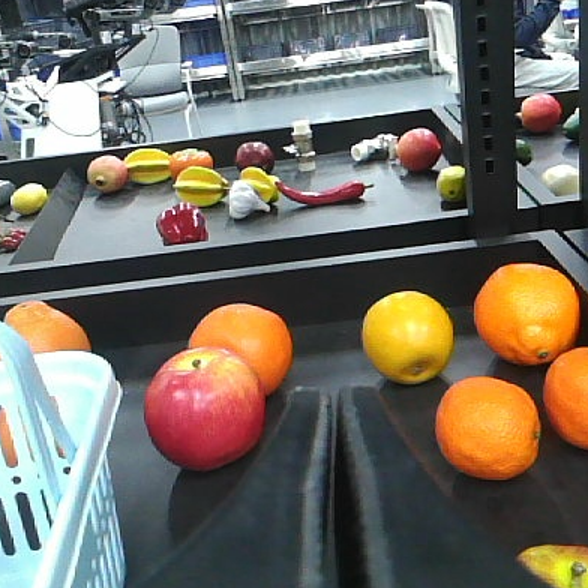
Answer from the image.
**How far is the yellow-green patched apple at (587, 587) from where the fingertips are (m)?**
0.305 meters.

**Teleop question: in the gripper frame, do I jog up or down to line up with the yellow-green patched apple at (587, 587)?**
Down.

